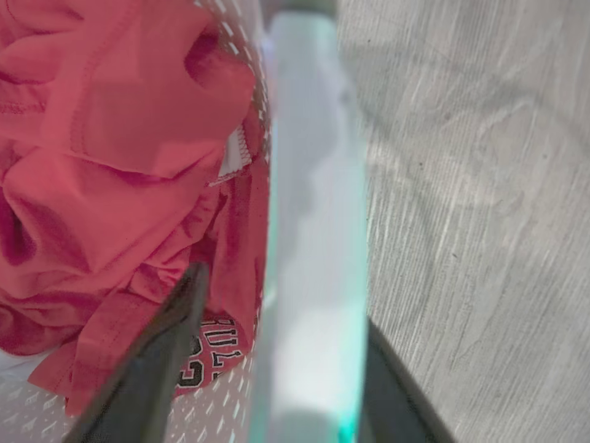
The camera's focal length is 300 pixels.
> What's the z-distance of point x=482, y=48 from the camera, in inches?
~7.3 inches
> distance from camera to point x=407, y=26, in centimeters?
~18.4 centimeters
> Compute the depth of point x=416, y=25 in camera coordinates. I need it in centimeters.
~18.4 centimeters
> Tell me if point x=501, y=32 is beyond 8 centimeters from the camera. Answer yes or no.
yes
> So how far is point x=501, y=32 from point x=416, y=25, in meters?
~0.048 meters
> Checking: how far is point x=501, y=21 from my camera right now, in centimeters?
~18.1 centimeters
